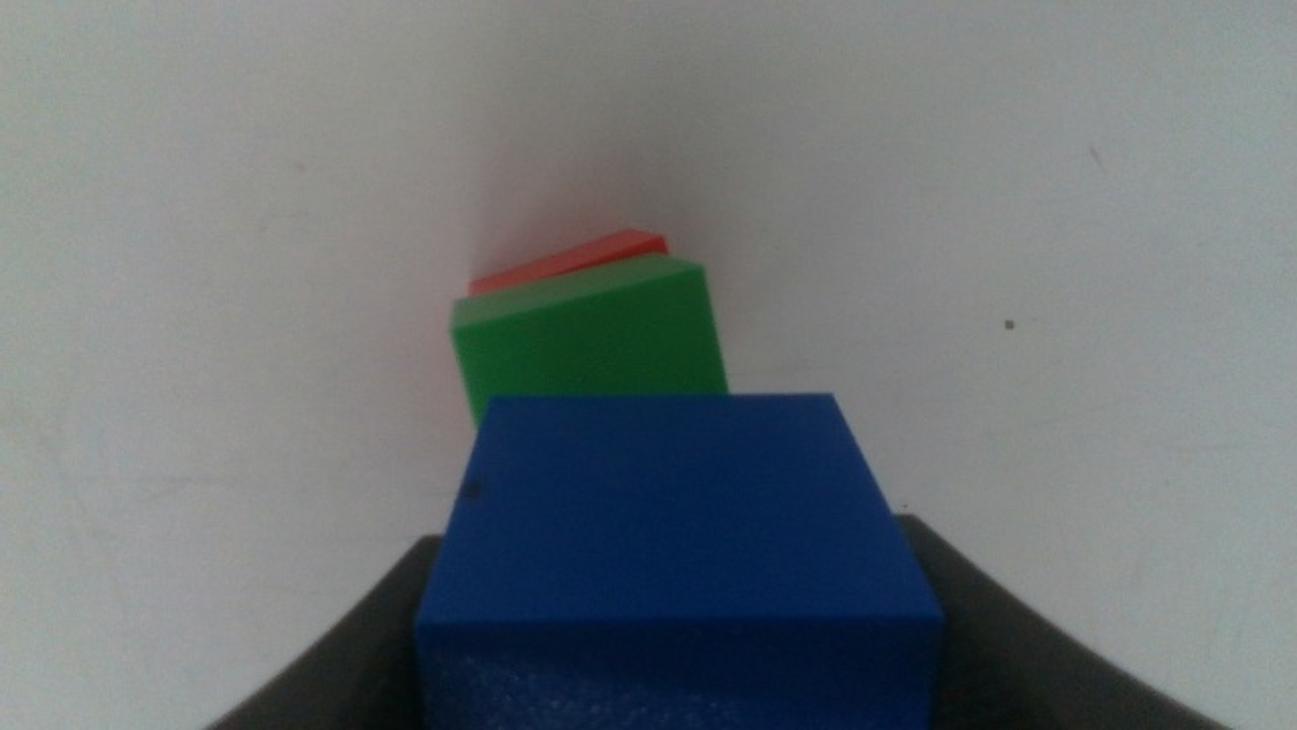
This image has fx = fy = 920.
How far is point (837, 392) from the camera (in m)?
0.280
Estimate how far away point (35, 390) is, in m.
0.235
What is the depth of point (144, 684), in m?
0.250
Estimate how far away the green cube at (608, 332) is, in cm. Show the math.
True size ≈ 5.0 cm
Endpoints: (456, 350), (711, 321)
Apparent size = √((711 - 456)² + (350 - 321)²) = 257 px
Depth = focal length · true size / apparent size = 920 · 5.0 / 257 = 17.9 cm
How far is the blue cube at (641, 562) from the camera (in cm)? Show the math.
True size ≈ 5.4 cm
Endpoints: (436, 562), (917, 562)
Apparent size = 917 - 436 = 481 px
Depth = focal length · true size / apparent size = 920 · 5.4 / 481 = 10.3 cm
